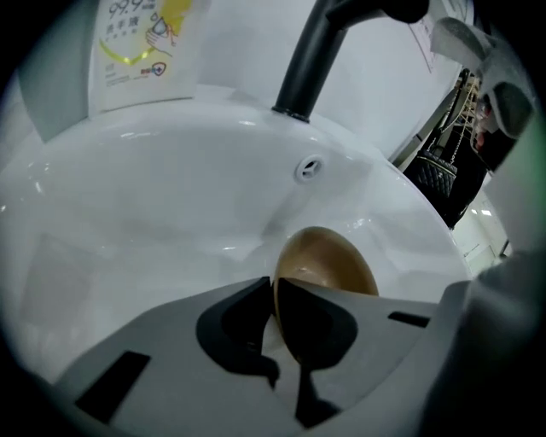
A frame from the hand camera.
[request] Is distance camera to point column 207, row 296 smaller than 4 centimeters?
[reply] Nope.
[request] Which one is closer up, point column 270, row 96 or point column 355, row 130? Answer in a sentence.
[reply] It's point column 270, row 96.
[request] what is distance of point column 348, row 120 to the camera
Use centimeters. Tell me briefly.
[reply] Approximately 22.0 centimeters.
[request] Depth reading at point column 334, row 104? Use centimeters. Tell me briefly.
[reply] Around 18.9 centimeters.
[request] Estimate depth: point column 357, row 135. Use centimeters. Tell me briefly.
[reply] Depth: 25.1 centimeters.
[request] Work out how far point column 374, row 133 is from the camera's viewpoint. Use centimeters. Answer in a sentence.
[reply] Its depth is about 25.7 centimeters.
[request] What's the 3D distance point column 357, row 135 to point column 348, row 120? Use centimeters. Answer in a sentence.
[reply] That's roughly 5.5 centimeters.
